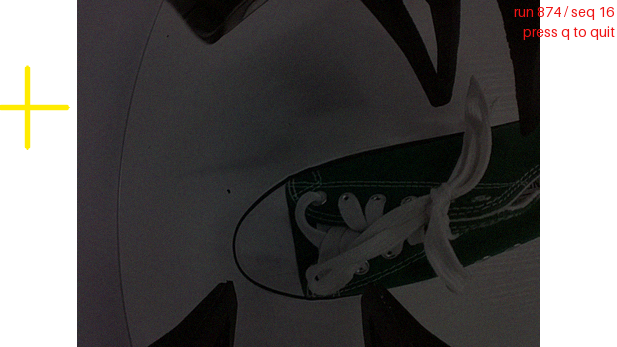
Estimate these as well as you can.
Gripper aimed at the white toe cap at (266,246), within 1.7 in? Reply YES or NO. YES
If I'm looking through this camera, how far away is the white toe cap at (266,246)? 5.6 in
